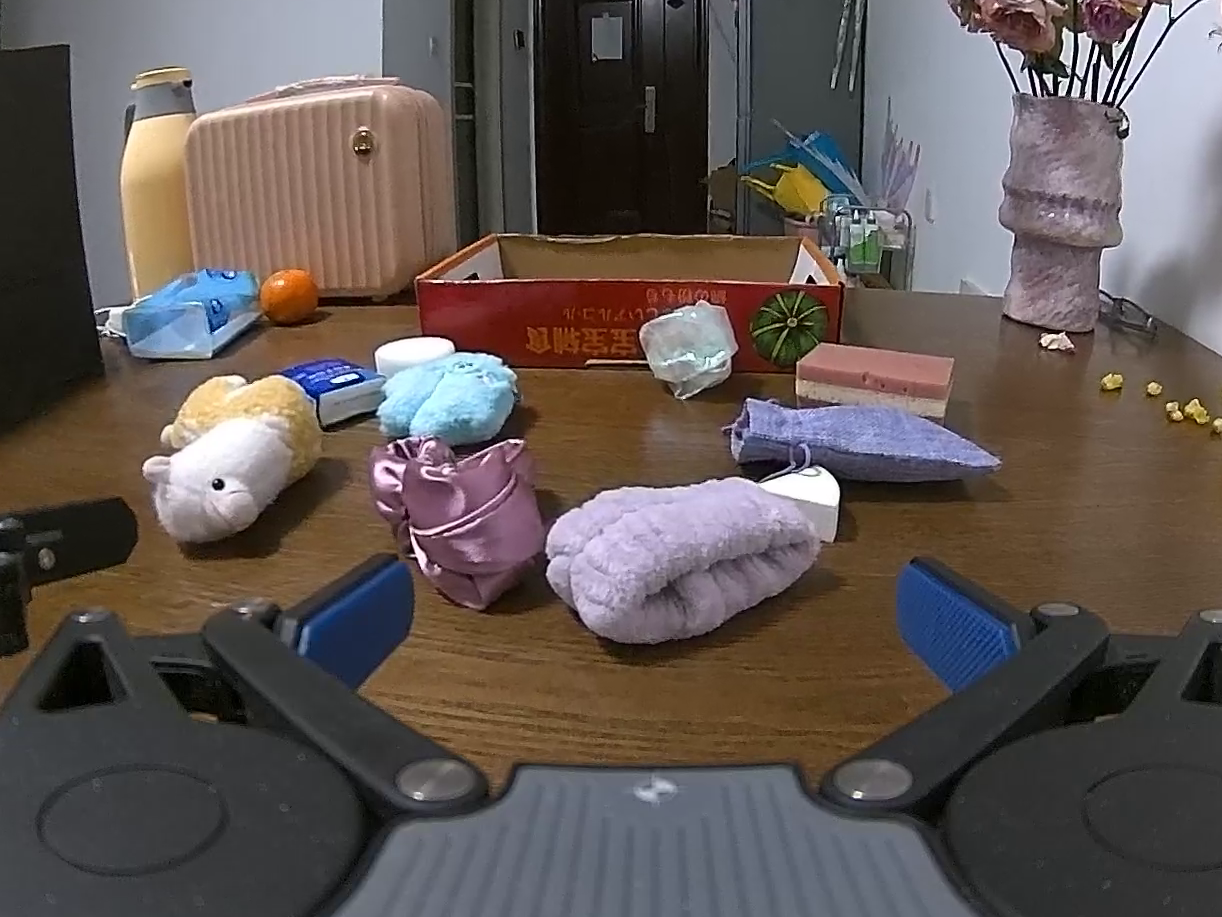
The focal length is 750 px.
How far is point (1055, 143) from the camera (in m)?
0.632
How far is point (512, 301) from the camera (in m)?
0.558
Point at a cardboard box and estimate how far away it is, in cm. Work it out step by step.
Location: (547, 303)
Endpoints: (417, 297), (842, 305)
Size in the image = √((842 - 417)² + (305 - 297)²) = 425 px
True size ≈ 32.7 cm
Depth = focal length · true size / size in the image = 750 · 32.7 / 425 = 57.7 cm
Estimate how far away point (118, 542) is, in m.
0.156
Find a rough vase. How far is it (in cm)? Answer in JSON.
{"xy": [1064, 177], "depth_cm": 63.6}
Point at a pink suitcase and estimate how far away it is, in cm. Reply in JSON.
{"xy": [325, 177], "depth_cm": 72.7}
